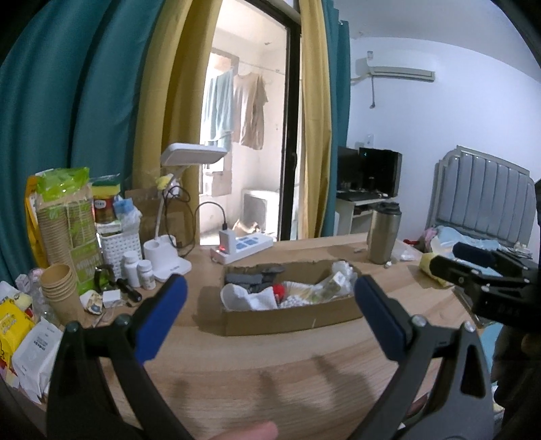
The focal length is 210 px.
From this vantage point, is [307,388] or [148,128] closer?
[307,388]

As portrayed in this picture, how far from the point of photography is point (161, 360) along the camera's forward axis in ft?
0.728

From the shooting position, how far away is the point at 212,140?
5.512ft

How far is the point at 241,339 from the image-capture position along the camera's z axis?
0.291 m

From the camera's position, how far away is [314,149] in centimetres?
110.6

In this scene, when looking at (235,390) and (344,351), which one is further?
(344,351)

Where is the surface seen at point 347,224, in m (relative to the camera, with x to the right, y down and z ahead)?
(0.567, 0.041, 1.443)

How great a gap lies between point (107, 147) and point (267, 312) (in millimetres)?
650

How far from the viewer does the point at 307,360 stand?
0.252m

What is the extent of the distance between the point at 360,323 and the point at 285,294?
6.08 inches

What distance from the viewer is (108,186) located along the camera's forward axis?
1.107 feet

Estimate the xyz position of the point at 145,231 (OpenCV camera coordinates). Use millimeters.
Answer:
(-323, 32, 470)

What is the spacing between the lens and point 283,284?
392 mm

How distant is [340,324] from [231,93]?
1.715 metres

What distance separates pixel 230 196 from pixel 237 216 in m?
0.301

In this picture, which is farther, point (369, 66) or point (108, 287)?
point (369, 66)

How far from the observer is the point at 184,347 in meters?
0.256

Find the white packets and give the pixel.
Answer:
[33,351]
